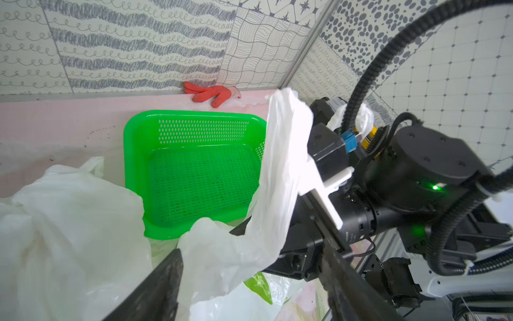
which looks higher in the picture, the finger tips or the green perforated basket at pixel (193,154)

The green perforated basket at pixel (193,154)

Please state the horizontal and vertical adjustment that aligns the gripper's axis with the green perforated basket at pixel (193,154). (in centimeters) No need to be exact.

Left by 16 centimeters; down by 13 centimeters

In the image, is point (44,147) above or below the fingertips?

Above

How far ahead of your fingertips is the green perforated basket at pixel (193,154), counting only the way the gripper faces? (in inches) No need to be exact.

15 inches

